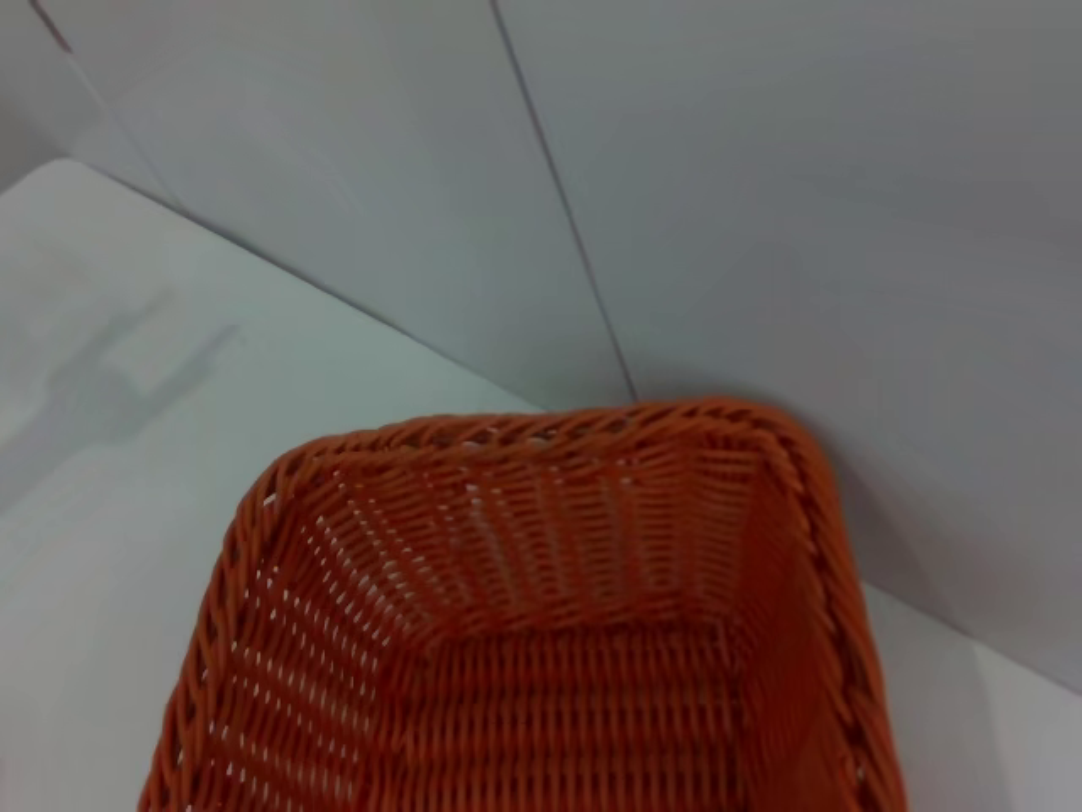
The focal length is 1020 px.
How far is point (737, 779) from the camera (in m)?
0.37
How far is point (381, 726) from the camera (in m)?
0.42
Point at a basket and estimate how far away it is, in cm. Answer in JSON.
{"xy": [584, 609], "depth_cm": 42.7}
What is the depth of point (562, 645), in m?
0.43
